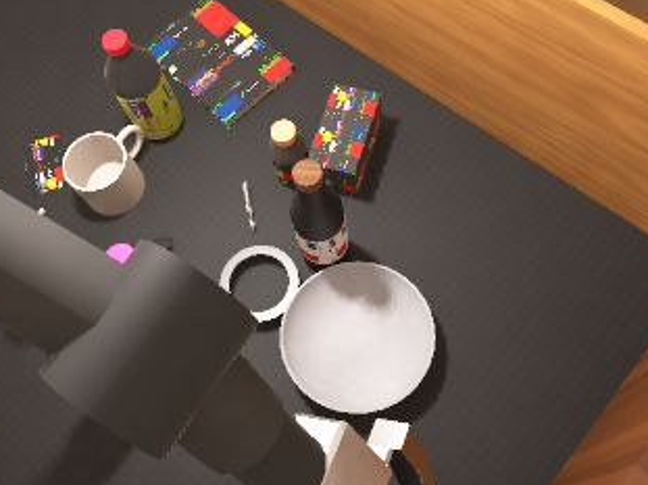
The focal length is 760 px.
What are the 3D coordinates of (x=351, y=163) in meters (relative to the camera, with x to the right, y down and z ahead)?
(0.034, -0.098, 0.937)

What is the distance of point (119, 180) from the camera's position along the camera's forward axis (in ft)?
3.15

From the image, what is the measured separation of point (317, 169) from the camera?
2.494 ft

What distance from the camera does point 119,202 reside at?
1.00m

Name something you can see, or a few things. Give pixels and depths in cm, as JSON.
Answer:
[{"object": "bottle", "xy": [317, 217], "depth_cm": 81.5}, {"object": "box", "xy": [346, 138], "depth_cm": 95.0}]

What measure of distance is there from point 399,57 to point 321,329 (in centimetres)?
60.1

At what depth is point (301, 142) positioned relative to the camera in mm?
934

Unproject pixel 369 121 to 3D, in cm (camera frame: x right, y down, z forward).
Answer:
(5.8, -15.2, 95.6)

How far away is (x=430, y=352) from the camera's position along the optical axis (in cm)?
87.5

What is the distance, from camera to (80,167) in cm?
100.9

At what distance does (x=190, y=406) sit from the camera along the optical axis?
0.996 ft

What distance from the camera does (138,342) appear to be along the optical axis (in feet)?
0.95
